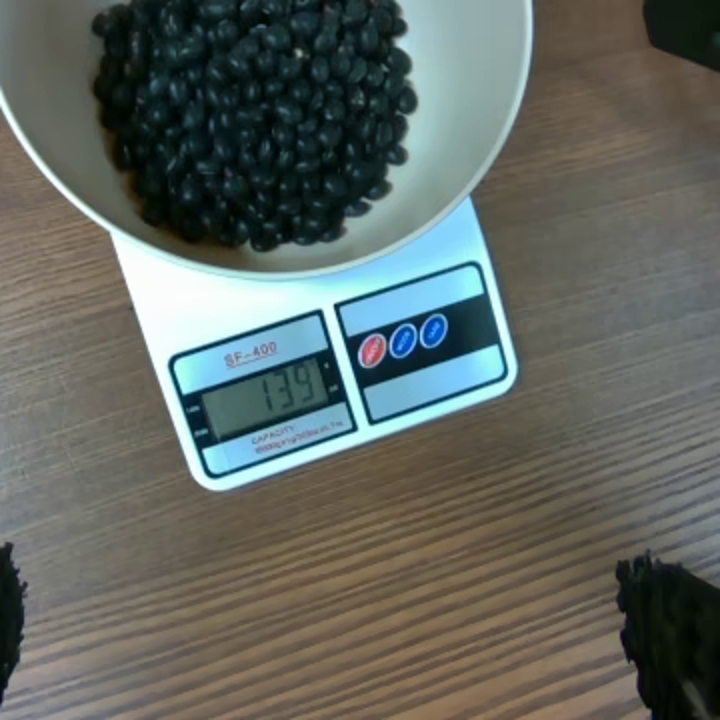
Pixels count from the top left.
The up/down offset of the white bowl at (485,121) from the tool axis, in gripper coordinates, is 0.049 m up.
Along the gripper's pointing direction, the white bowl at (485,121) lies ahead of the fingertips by 0.158 m.
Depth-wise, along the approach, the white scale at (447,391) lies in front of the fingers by 0.185 m.
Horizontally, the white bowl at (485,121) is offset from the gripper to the right.
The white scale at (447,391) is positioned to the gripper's right.
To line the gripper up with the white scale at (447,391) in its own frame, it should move 0.049 m to the right and 0.068 m down.
